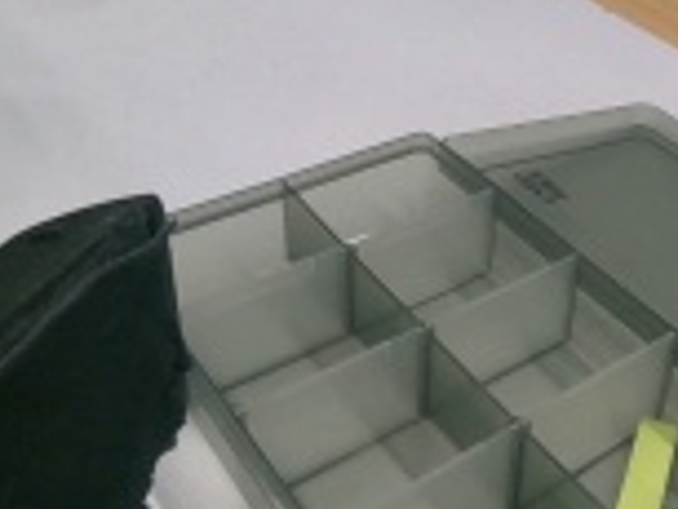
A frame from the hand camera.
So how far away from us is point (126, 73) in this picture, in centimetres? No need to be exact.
53 centimetres
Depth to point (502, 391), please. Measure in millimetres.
340 millimetres
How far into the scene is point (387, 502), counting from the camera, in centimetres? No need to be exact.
26 centimetres
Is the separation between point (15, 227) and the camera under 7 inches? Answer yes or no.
no
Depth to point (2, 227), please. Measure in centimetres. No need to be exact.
43 centimetres
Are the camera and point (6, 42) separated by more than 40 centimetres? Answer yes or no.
yes
